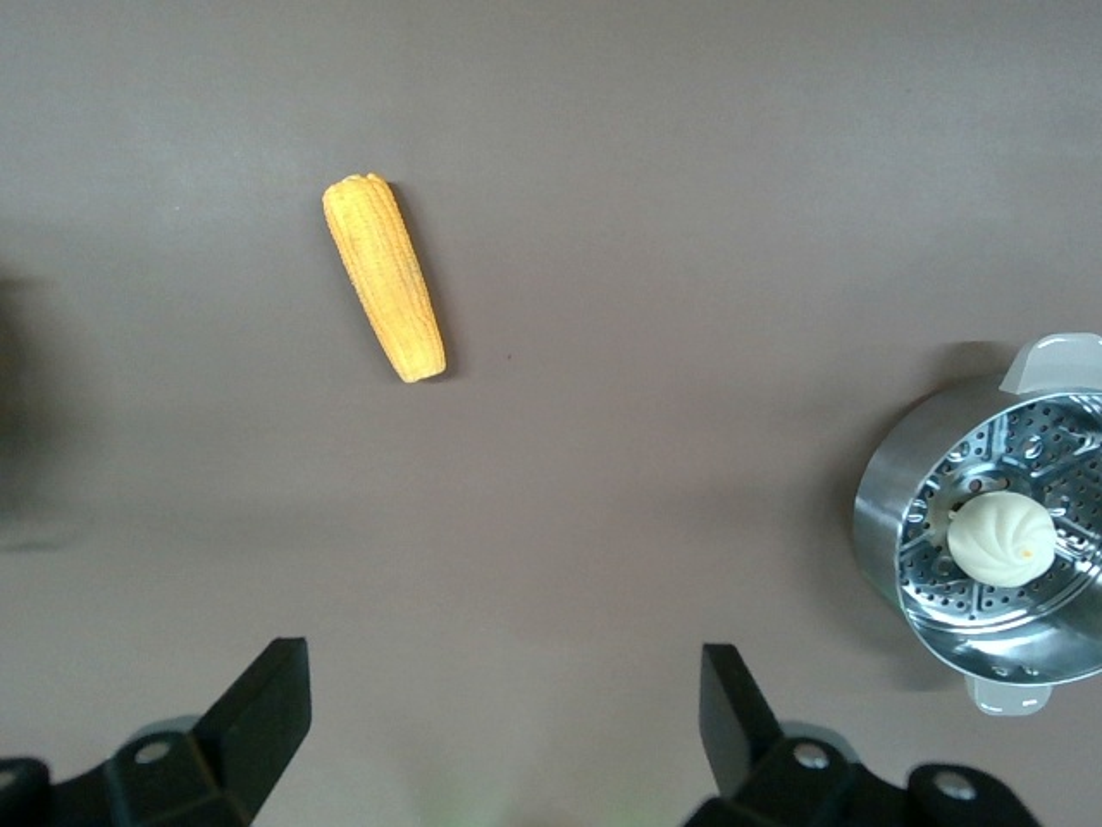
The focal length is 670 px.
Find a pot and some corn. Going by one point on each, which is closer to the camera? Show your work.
Pot: at (1020, 431), depth ≈ 54.8 cm
Corn: at (365, 223), depth ≈ 47.1 cm
Comparison: 47.1 < 54.8
Closer to the camera: corn
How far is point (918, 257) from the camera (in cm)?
51.8
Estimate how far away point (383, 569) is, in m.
0.58
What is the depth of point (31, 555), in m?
0.58
